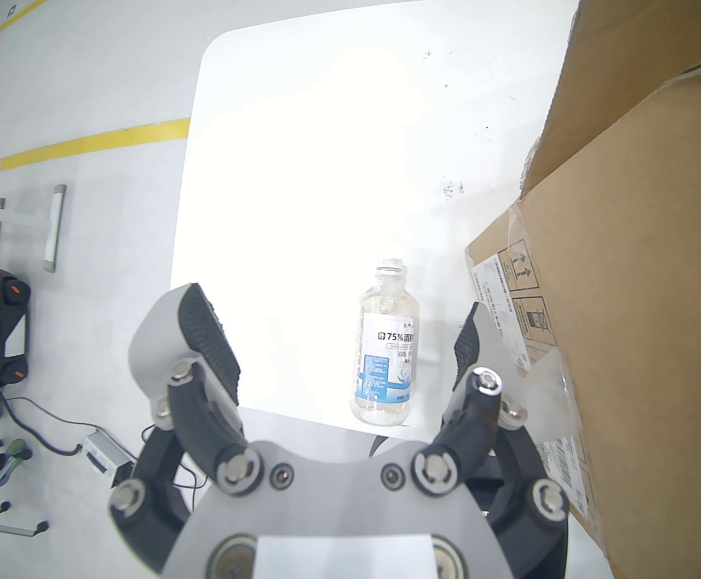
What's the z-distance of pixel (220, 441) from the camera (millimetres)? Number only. 64
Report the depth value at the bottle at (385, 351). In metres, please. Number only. 0.268
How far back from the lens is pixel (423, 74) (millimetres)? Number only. 336
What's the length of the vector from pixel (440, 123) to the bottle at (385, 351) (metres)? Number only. 0.296
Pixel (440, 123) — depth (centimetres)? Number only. 32.9
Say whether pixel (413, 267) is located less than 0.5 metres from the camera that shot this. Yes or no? Yes.
